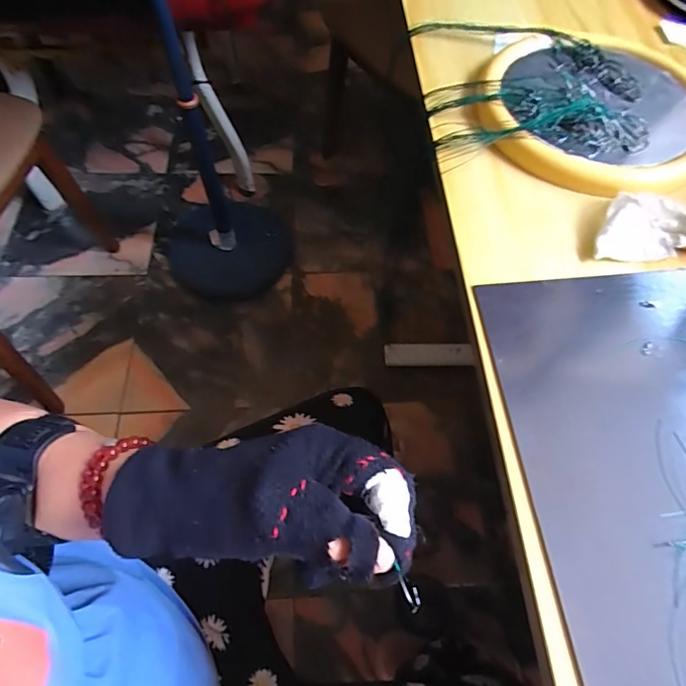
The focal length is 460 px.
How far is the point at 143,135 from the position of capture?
1509 mm

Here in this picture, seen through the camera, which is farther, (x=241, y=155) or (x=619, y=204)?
(x=241, y=155)

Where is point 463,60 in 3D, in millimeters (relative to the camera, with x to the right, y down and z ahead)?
(113, -264, 428)

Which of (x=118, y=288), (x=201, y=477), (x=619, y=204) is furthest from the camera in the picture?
(x=118, y=288)

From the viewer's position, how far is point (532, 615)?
214 mm

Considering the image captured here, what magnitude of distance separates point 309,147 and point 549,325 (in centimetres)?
139.1

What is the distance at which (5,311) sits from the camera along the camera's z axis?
48.10 inches

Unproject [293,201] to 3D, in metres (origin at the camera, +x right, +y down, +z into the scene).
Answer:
(-0.150, -0.435, 1.428)

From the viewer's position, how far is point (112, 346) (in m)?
1.17

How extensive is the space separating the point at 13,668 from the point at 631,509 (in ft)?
1.03

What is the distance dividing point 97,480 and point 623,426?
0.29 m

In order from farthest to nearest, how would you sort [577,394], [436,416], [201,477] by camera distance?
1. [436,416]
2. [577,394]
3. [201,477]

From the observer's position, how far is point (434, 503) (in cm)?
102.6

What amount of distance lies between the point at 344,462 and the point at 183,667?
252 millimetres

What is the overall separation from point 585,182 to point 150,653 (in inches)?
18.22

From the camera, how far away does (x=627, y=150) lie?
1.083 feet

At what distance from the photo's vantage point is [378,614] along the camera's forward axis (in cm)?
90.5

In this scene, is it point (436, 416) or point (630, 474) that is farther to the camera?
point (436, 416)

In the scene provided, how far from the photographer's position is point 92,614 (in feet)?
1.07

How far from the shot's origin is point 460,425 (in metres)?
1.08

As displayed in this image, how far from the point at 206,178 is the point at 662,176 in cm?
133.8

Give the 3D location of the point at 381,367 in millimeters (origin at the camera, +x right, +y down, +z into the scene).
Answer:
(97, 61, 1145)

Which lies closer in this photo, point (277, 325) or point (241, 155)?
point (277, 325)
